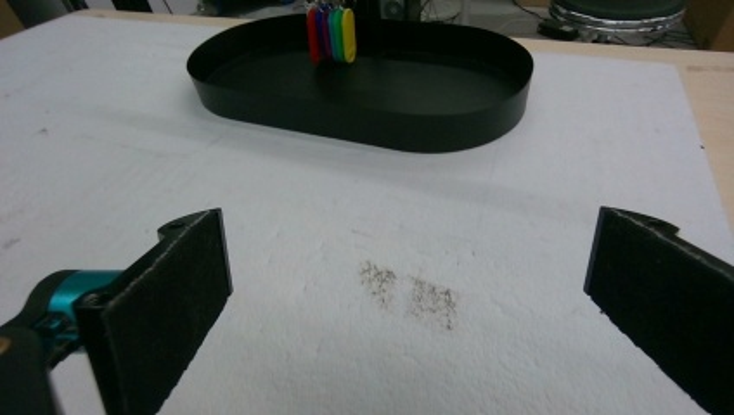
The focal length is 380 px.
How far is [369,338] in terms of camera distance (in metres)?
0.166

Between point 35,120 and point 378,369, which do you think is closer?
point 378,369

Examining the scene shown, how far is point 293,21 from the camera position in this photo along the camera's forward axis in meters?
0.390

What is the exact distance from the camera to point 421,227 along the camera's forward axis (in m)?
0.211

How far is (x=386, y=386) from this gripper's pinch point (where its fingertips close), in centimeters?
7.5

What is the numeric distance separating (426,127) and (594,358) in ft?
0.511

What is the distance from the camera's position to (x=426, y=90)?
1.036ft

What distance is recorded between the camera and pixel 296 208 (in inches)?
9.01

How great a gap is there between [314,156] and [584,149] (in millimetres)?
182

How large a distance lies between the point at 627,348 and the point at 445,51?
0.286 m

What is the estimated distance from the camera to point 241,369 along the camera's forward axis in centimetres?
16.1

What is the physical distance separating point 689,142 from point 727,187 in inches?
1.72

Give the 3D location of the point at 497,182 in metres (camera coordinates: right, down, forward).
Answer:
(0.082, -0.016, 0.232)

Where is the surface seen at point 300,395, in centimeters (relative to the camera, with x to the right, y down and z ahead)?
(-2.6, 7.6, 15.1)

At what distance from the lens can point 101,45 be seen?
0.466 m

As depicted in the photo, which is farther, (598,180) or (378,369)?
(598,180)

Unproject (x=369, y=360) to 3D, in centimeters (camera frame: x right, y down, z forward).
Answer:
(0.2, 6.5, 15.9)

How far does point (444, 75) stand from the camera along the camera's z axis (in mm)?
332

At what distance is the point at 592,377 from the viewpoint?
14.7 centimetres

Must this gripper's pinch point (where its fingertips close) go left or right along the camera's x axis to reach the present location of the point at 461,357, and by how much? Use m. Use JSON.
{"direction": "right", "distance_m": 0.031}

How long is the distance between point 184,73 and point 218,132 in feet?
0.441

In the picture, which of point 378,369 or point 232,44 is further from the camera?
point 232,44

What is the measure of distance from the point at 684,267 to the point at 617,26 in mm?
1112

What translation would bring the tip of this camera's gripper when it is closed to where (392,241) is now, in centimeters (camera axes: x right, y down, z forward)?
(0.5, 1.0, 9.3)

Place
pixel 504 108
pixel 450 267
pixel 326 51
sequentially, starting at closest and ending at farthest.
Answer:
pixel 450 267 < pixel 504 108 < pixel 326 51

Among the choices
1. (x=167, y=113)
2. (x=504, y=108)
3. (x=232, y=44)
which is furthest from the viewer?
(x=232, y=44)

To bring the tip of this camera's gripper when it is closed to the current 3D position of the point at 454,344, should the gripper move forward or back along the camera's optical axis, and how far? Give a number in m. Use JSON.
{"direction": "forward", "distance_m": 0.049}
